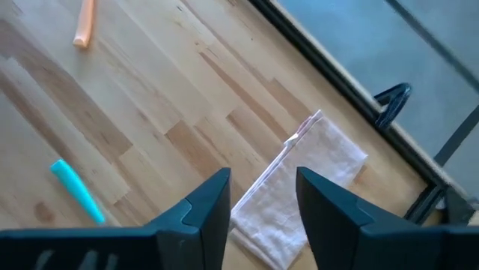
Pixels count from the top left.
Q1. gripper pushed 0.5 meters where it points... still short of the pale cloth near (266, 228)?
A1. no

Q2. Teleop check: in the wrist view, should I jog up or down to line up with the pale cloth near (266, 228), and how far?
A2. 0.210 meters down

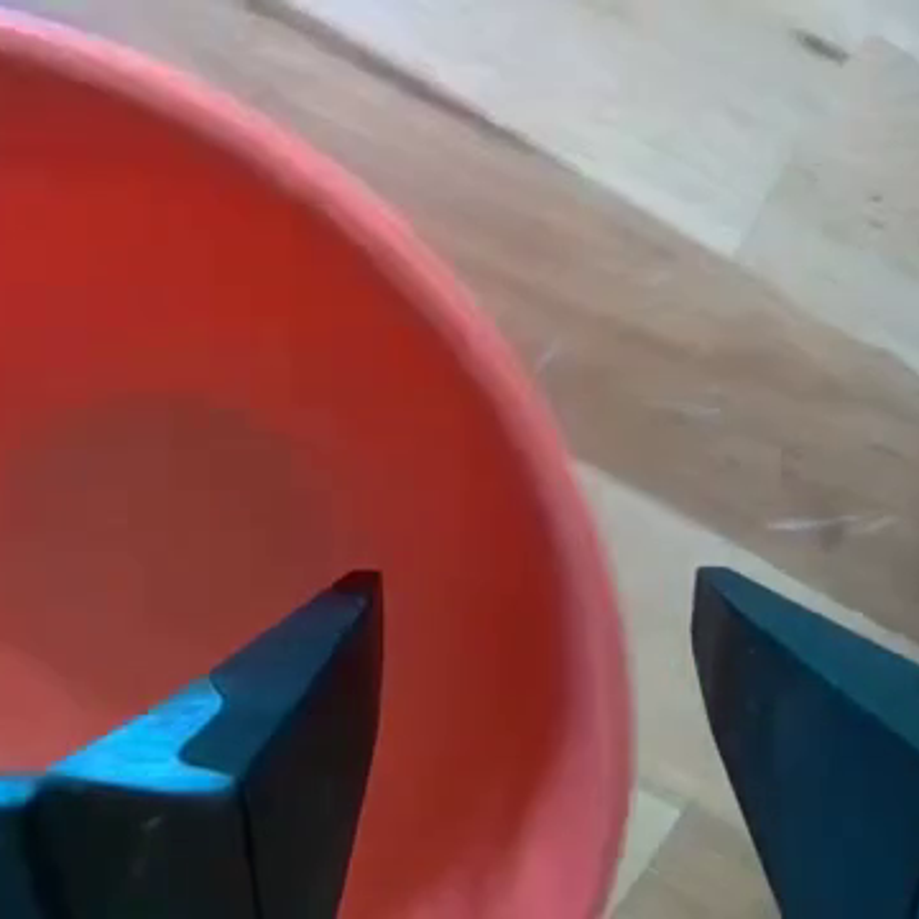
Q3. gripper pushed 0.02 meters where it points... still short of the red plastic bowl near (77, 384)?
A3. yes

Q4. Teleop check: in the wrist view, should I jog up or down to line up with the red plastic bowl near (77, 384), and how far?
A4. 0.019 meters up

